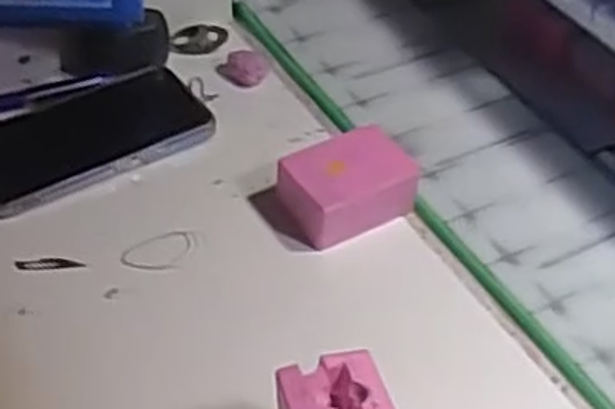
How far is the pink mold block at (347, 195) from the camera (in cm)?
54.5
